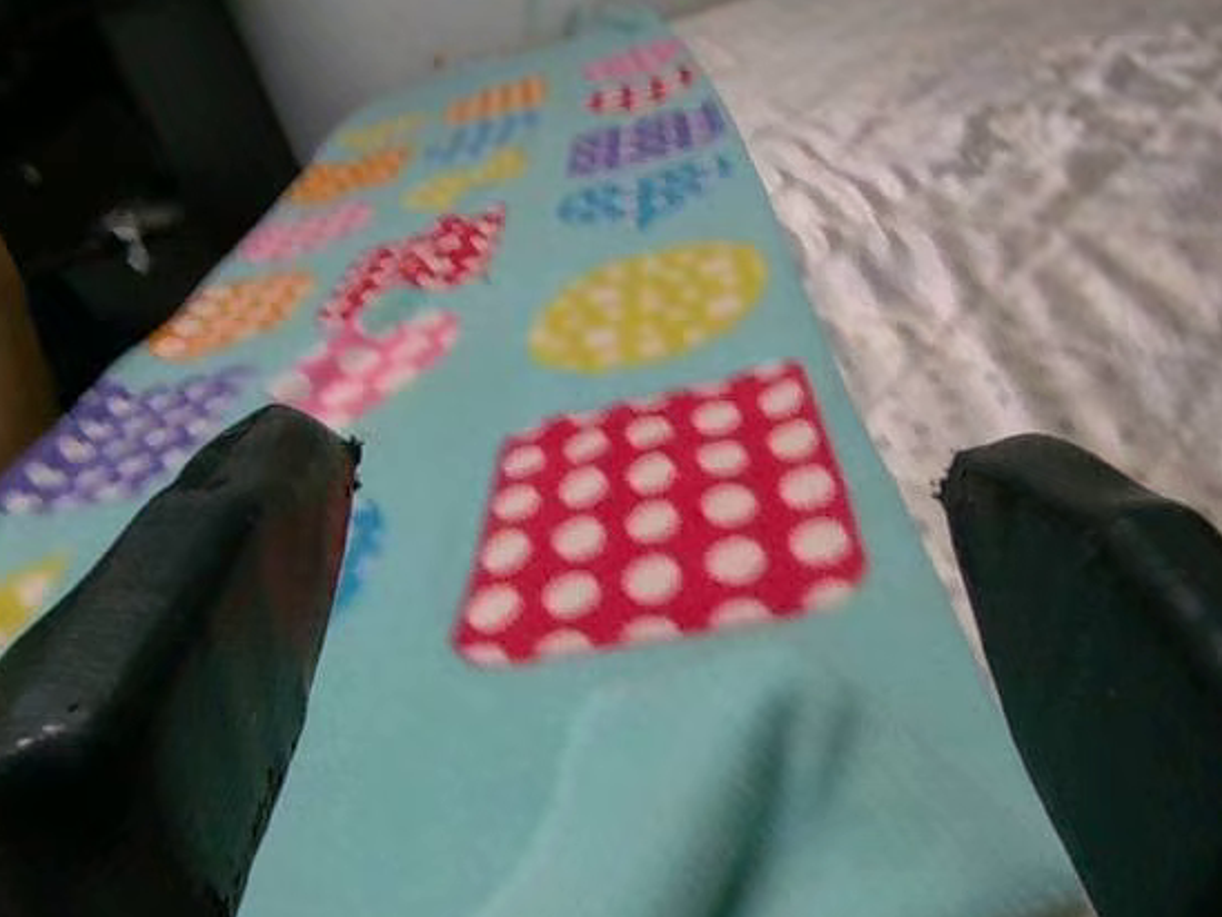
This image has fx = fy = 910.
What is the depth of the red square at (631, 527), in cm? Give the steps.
True size ≈ 13.3 cm
Edges: (475, 566), (840, 477)
Size in pixels = √((840 − 475)² + (566 − 477)²) = 376 px
Distance from the camera = focal length × true size / size in pixels = 910 × 13.3 / 376 = 32.2 cm
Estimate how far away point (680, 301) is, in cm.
47.0
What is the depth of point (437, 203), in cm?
77.8
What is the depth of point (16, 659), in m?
0.059
